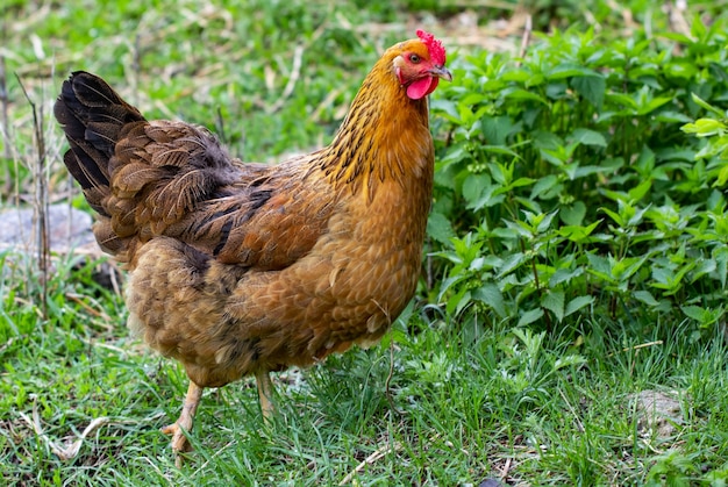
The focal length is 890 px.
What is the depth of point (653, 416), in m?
3.715
